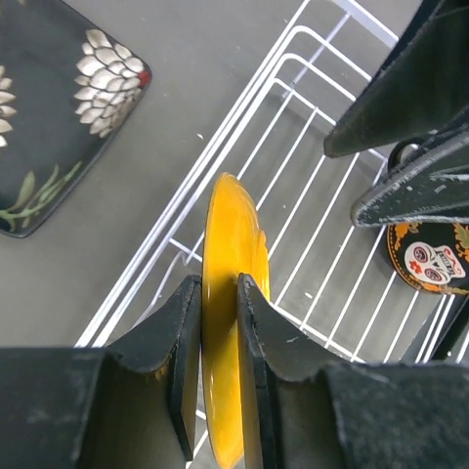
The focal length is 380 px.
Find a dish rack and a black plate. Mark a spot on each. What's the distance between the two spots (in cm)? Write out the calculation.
Dish rack: at (335, 285), depth ≈ 37.9 cm
Black plate: at (17, 93), depth ≈ 32.6 cm
Gap across the image ≈ 33.8 cm
Depth gap = 37.9 - 32.6 = 5.3 cm
Straight-line distance = √(gap across the image² + depth gap²) = √(33.8² + 5.3²) = 34.2 cm
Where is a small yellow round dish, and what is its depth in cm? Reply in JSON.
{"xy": [235, 251], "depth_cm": 15.2}
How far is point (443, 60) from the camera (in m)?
0.17
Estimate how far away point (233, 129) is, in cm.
37.7
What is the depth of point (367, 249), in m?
0.39
